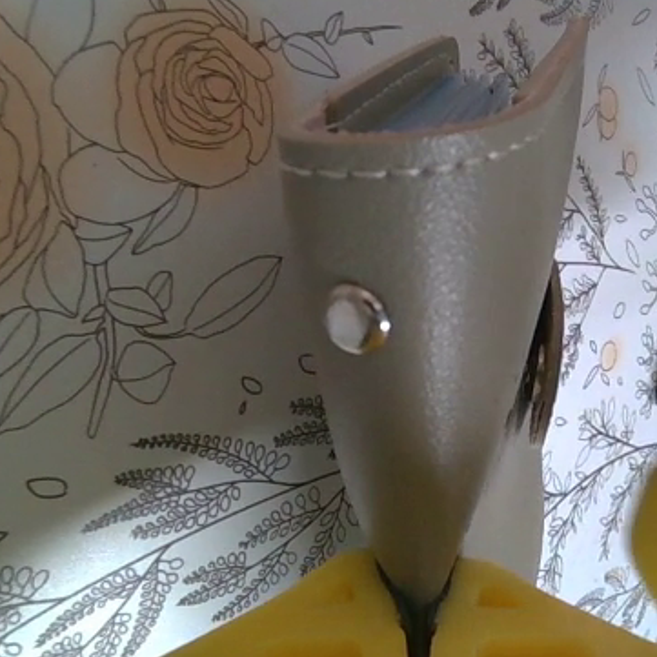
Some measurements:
[request] What depth would a depth sensor at the camera report for the card holder at 435,301?
[reply] 6.5 cm.
[request] How far must I translate sideways so my jaws align with the card holder at 435,301?
[reply] Something like 0.1 cm right.
[request] How big a vertical shift, in the gripper's own frame, aims the gripper at the card holder at 435,301?
[reply] Approximately 4.7 cm up.
